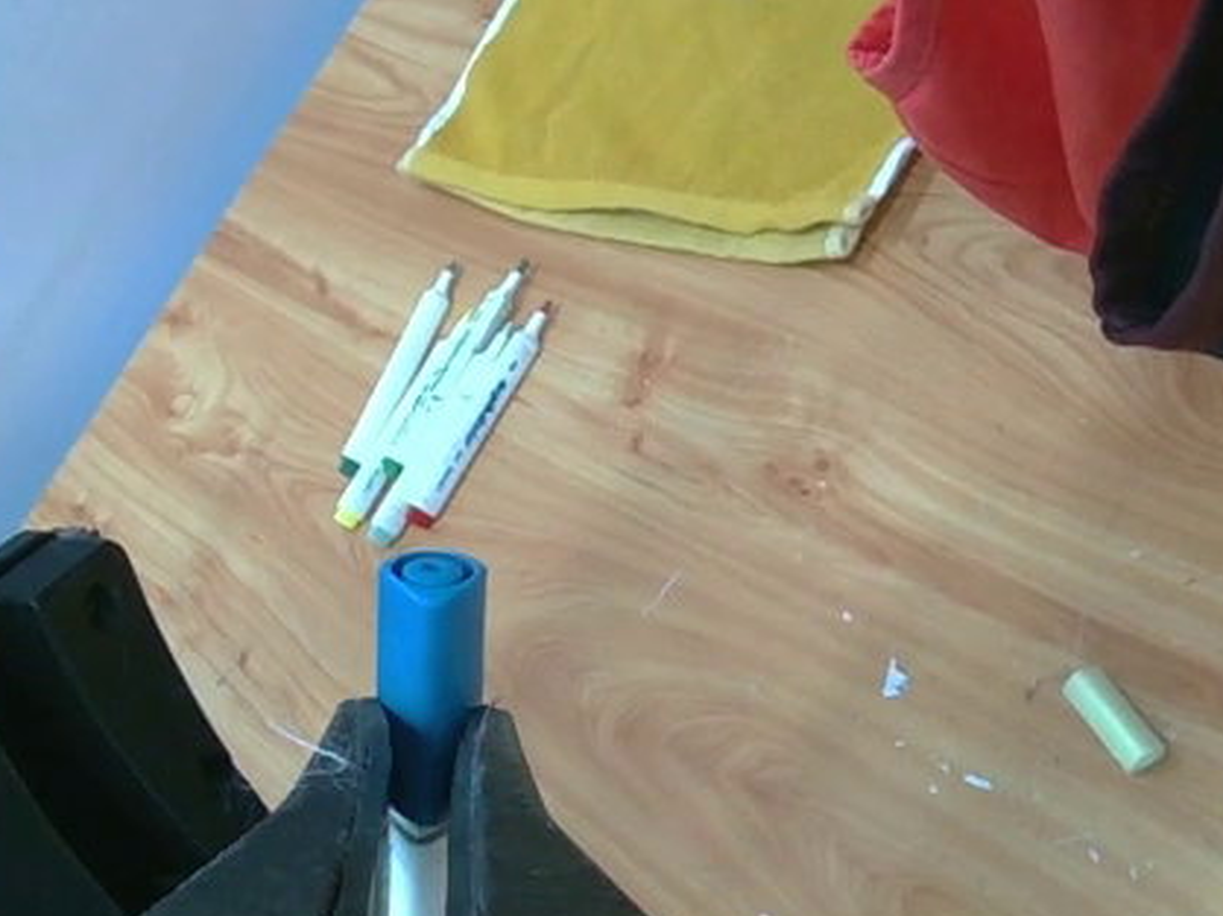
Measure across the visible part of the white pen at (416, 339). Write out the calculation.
Physical span: about 10.8 cm
Edges: (345, 471), (455, 268)
Apparent span = sqrt((455 - 345)^2 + (471 - 268)^2) = 231 px
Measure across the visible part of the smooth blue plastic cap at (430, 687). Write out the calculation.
Physical span: about 1.2 cm
Edges: (378, 687), (481, 687)
Apparent span = 481 - 378 = 103 px
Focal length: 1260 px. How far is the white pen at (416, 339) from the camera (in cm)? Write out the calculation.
Depth = focal length * physical span / apparent span = 1260 * 10.8 / 231 = 58.9 cm
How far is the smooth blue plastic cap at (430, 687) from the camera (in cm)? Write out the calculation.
Depth = focal length * physical span / apparent span = 1260 * 1.2 / 103 = 14.7 cm
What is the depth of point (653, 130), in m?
0.54
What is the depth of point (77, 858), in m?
0.19
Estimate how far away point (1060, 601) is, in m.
0.39
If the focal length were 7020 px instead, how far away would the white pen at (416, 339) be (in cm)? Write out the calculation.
Depth = focal length * physical span / apparent span = 7020 * 10.8 / 231 = 328.2 cm
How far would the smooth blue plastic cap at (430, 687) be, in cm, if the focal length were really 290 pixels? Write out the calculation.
Depth = focal length * physical span / apparent span = 290 * 1.2 / 103 = 3.4 cm
